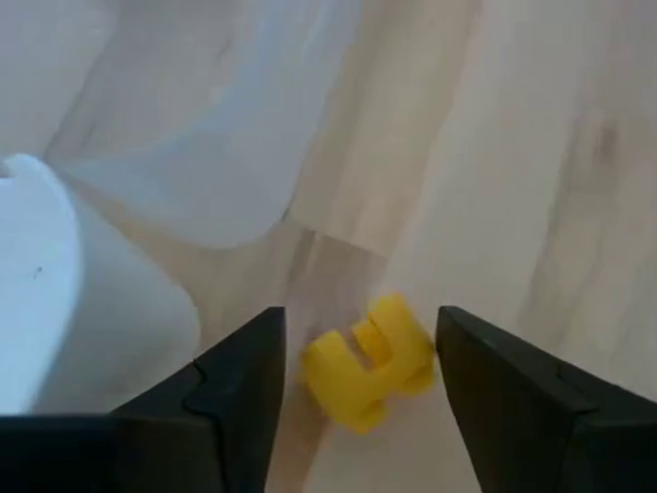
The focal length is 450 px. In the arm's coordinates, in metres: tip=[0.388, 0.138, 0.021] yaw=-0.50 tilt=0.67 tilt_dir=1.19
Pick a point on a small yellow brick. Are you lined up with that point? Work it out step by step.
Small yellow brick: pixel (364, 369)
Spot straight below the gripper: (369, 338)
Gap right in the image ~ -0.002 m
Gap up in the image ~ -0.009 m
Image right, in the arm's axes = (cos(yaw), sin(yaw)) = (cos(-0.50), sin(-0.50)) = (0.878, -0.479)
Image up, in the arm's axes = (-sin(yaw), cos(yaw)) = (0.479, 0.878)
Move = gap right * image right + gap up * image up = -0.002 * (0.878, -0.479) + (-0.009) * (0.479, 0.878) = (-0.006, -0.007) m
Target = tip + move = (0.388, 0.138) + (-0.006, -0.007) = (0.382, 0.131) m
Distance to move = sqrt((-0.006)**2 + (-0.007)**2) = 0.009 m
Lined up (within 0.02 m)? 0.009 < 0.02, so yes
